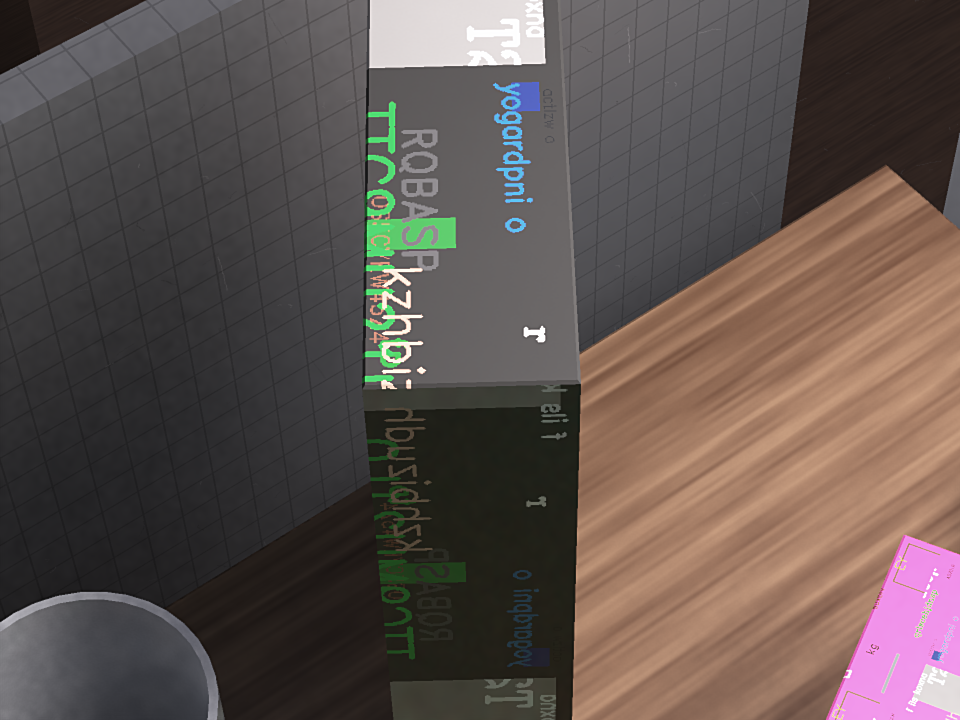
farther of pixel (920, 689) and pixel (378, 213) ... Pixel (920, 689).
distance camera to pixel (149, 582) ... 1037 mm.
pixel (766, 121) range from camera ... 1104 mm.
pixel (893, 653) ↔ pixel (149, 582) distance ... 386 mm.
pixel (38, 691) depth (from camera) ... 837 mm.
